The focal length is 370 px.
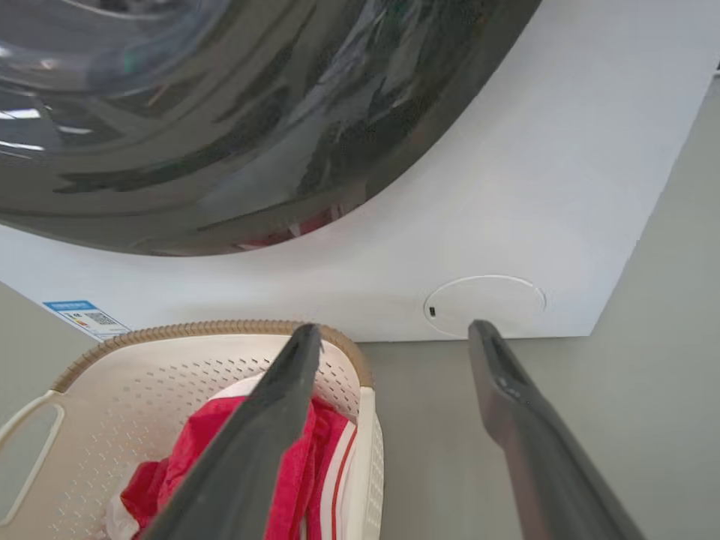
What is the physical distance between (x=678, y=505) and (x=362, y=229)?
366 millimetres

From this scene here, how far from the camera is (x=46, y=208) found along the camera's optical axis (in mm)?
235

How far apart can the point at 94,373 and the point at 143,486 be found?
127 mm

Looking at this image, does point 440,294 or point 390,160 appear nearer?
point 390,160

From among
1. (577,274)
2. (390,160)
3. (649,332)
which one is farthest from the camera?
(649,332)

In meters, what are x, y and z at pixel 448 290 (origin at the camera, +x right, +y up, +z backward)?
(0.077, -0.018, -0.310)

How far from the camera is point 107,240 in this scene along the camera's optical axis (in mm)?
252

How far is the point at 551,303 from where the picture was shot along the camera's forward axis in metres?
0.310

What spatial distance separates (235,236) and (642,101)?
237mm

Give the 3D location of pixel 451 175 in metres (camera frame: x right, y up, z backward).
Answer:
(0.054, 0.055, -0.210)

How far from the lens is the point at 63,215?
0.779ft

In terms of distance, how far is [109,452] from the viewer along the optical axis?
1.196 feet

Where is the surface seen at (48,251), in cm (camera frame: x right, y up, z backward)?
(-26.9, 1.6, -32.5)

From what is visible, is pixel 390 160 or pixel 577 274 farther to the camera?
pixel 577 274

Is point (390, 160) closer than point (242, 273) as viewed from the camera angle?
Yes

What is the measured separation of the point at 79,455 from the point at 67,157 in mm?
286

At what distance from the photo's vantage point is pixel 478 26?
0.128 m

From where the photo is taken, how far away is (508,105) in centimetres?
17.1

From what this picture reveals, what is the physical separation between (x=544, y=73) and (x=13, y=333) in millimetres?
828

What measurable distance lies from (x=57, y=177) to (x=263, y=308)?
0.632ft

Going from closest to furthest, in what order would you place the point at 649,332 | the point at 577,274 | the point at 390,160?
the point at 390,160, the point at 577,274, the point at 649,332

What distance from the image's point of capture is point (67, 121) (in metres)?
0.202

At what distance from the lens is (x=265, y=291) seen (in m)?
0.338
